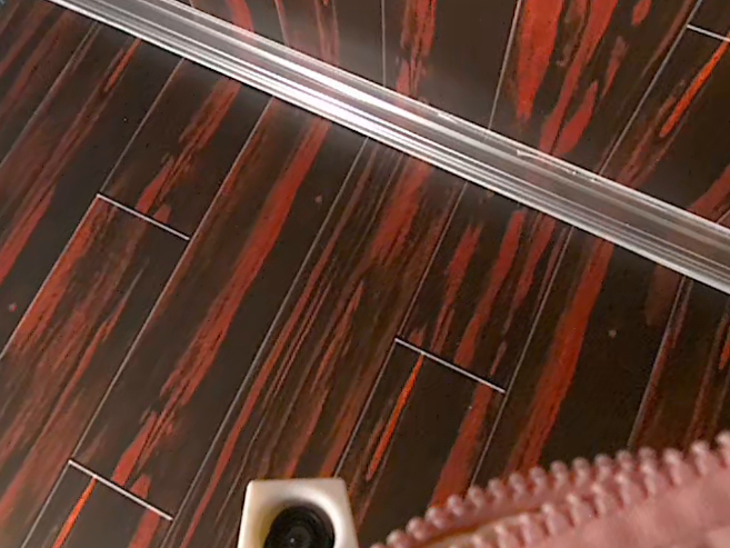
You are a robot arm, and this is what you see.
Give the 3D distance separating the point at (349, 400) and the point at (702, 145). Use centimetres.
around 35.6cm
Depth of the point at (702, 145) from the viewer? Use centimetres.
around 62.2cm
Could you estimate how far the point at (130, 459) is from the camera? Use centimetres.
around 66.0cm
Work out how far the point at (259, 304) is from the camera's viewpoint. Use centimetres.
around 71.4cm
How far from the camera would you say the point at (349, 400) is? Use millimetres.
around 683mm
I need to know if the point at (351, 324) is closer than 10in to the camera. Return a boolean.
false
